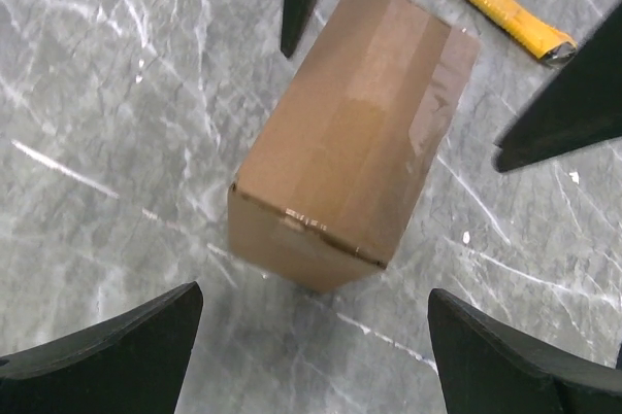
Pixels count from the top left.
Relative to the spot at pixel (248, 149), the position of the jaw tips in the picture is lower.
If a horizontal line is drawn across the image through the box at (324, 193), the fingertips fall below it.
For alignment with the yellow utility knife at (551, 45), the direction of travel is right.
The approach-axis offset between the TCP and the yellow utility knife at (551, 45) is 0.23 m.
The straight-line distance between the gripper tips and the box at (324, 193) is 0.04 m.
